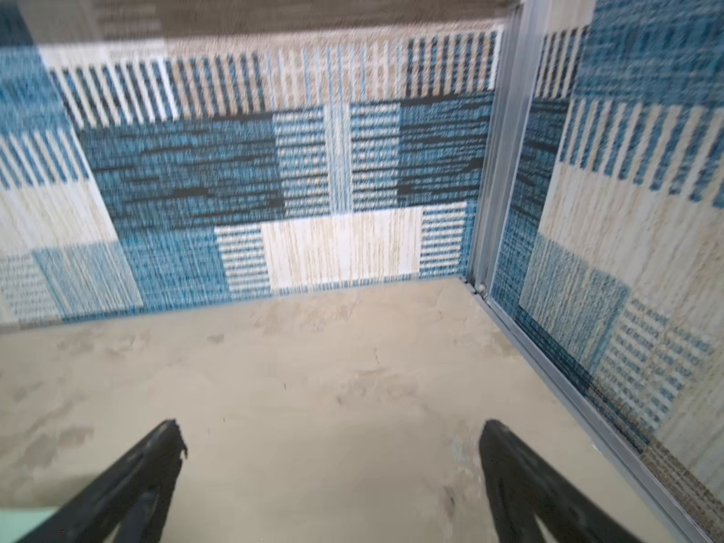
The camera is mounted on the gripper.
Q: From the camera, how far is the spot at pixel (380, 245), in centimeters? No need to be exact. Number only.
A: 51
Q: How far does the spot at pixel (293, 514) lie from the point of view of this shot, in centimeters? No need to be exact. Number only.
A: 24
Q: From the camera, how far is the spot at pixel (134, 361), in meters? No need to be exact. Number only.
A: 0.36
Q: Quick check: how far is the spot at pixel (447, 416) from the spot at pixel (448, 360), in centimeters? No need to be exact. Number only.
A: 7
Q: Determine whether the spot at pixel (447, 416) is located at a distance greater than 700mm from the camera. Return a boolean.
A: False
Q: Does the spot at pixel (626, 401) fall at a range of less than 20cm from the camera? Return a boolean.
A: False
